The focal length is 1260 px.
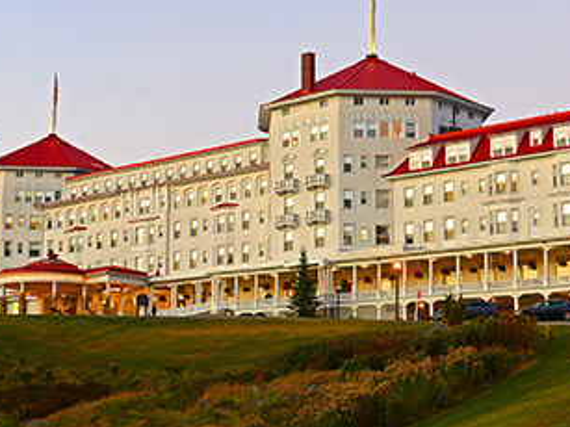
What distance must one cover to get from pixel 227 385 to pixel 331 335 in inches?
584

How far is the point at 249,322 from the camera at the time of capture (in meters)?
59.4

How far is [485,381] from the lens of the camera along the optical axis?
28.9 meters

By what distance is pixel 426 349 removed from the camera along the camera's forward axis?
32792mm

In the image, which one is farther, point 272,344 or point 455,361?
point 272,344

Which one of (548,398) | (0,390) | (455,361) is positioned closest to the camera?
(548,398)

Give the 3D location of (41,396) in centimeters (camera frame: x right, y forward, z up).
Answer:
(-721, 3716, -542)

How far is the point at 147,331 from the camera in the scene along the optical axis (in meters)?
56.1

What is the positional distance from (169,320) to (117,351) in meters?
11.9

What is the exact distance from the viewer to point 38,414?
1307 inches

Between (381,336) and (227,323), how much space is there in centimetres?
2191

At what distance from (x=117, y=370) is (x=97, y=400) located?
9.32 metres

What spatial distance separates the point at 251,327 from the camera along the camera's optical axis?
55.0m

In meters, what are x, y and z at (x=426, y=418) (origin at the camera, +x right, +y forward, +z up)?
(2.79, 25.11, -4.07)

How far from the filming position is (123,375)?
4219 cm

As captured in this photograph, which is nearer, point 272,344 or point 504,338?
point 504,338

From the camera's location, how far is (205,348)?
1867 inches

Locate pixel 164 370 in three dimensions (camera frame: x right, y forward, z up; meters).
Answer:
(-4.07, 42.40, -5.29)

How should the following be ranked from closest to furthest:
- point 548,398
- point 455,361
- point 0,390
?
point 548,398 → point 455,361 → point 0,390

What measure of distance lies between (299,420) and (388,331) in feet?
50.9

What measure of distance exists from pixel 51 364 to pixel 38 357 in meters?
2.63

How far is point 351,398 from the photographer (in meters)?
24.7

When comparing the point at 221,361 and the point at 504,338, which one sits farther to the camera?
the point at 221,361
